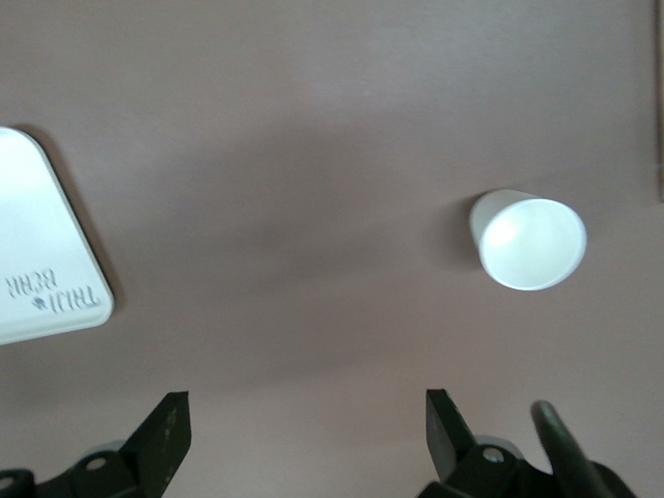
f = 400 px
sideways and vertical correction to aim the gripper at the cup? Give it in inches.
Move the gripper 7.3 inches to the right and 1.7 inches up.
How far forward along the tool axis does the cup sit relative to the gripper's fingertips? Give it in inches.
Still 6.6 inches.
